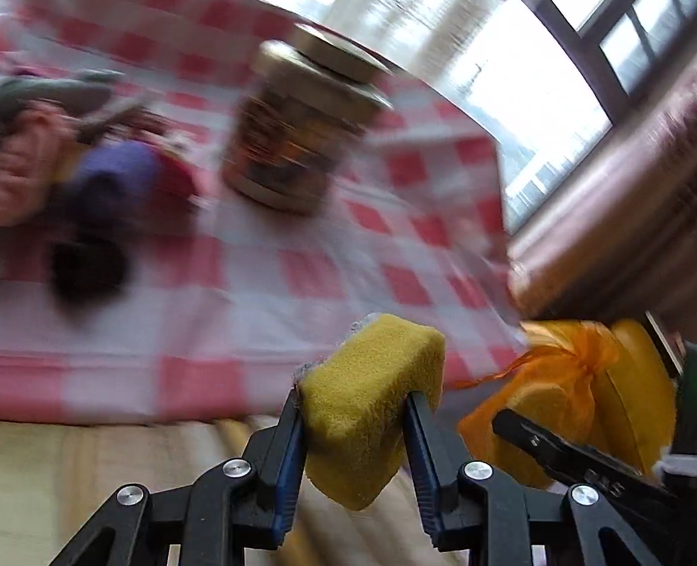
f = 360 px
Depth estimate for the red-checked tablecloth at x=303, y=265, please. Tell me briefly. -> Roughly 0.32m.
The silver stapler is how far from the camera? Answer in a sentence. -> The camera can't see the silver stapler from here.
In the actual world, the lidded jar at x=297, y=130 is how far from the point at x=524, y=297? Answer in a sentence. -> That's roughly 1.19m.
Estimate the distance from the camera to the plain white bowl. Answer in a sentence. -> There isn't a plain white bowl in this view.
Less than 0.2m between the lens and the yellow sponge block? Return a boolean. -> True
